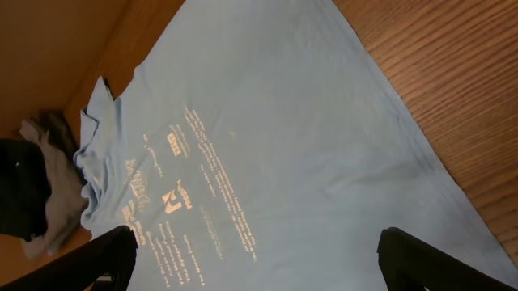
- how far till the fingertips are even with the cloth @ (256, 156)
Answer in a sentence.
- In the pointing direction, the distance still to close between the jaws and the cloth @ (256, 156) is 25.2 cm.
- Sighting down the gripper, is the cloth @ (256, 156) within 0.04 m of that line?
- No.
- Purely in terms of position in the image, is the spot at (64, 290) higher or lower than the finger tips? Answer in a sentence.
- In the image, the spot at (64, 290) appears lower than the finger tips.
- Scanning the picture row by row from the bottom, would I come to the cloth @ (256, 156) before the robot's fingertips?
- No.
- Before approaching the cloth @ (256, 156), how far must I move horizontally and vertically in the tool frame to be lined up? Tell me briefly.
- Go 0.2 cm left and 9.5 cm down.
